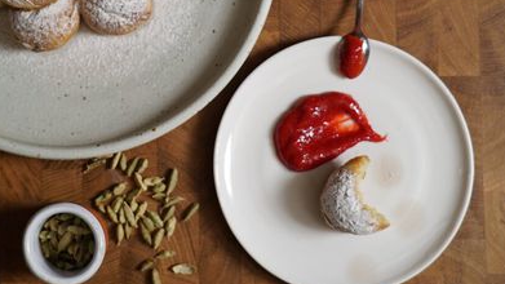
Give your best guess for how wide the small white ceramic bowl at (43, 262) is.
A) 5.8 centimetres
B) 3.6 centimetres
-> A)
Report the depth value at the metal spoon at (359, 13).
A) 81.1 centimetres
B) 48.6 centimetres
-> A)
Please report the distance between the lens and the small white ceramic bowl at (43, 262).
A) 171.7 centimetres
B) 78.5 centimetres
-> B)
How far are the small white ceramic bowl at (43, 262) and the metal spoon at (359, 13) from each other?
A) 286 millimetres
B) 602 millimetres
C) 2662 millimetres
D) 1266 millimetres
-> A)
